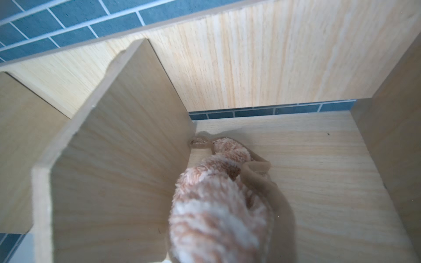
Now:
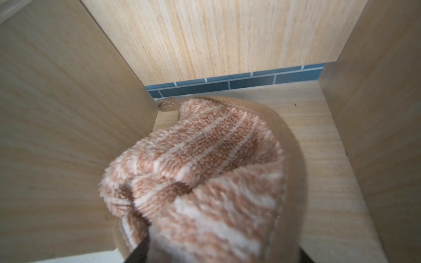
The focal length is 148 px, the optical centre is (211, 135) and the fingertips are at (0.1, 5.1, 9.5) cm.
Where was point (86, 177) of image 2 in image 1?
[150, 195]
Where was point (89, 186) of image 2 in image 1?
[150, 203]
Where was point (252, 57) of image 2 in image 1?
[290, 92]
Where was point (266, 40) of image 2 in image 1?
[305, 80]
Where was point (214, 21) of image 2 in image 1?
[261, 65]
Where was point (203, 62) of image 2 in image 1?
[244, 95]
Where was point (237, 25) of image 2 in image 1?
[281, 69]
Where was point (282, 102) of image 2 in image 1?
[314, 131]
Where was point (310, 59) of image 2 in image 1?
[345, 95]
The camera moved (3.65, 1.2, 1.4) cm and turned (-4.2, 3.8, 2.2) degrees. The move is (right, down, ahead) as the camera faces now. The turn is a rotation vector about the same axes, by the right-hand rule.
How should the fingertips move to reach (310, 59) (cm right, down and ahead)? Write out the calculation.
In image 1: (345, 95)
Lens distortion: small
Corrected for the turn = (345, 95) rotated by (4.2, -3.8, -2.2) degrees = (329, 81)
Disparity in y = 81 - 59 = 22 px
Pixels from centre = 81 - 135 = -54 px
Depth = (focal length · move down - pixels from centre · move ahead) / disparity = (148 · 1.2 - (-54) · 1.4) / 22 = (177.6 - (-75.6)) / 22 = 253.2 / 22 = 11.5 cm
Right of the camera ≈ 7.7 cm
Down from the camera ≈ -5.6 cm
From the fingertips = (right, down, depth) - fingertips = (7.7, -5.6, 11.5) - (0.1, 5.1, 9.5) = (7.6, -10.7, 2.0) cm
Would the fingertips close on that exact spot? no
